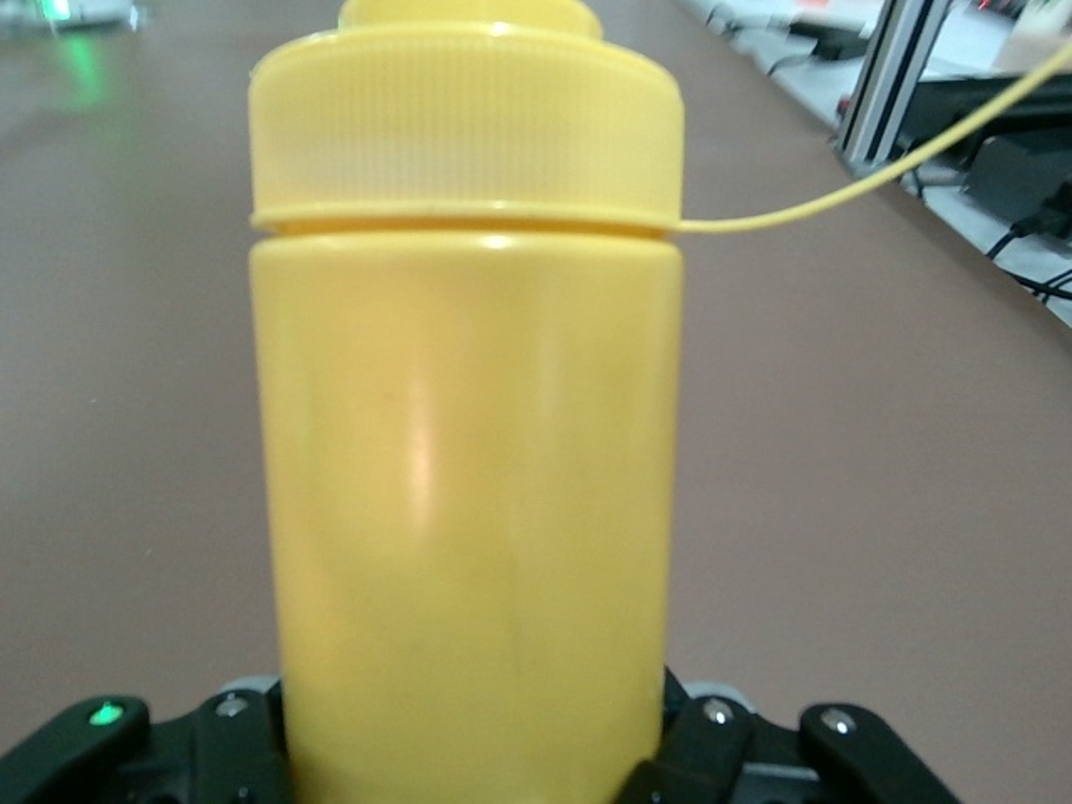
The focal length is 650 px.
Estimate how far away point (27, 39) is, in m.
0.85
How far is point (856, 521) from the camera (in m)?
0.30
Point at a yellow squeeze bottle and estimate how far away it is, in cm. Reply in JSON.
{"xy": [466, 159], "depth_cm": 7.1}
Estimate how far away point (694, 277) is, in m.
0.46
